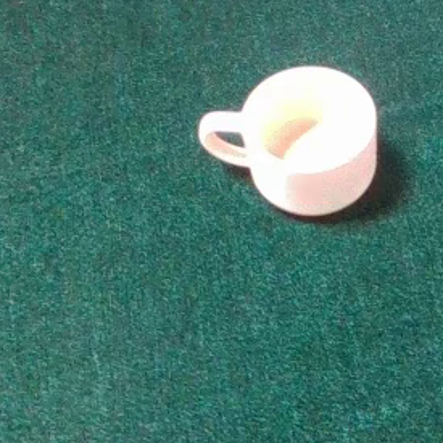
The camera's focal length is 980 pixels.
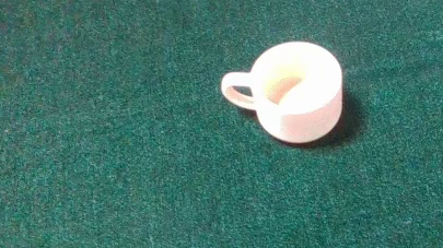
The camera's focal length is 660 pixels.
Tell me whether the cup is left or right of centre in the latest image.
right

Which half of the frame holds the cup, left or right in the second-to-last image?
right

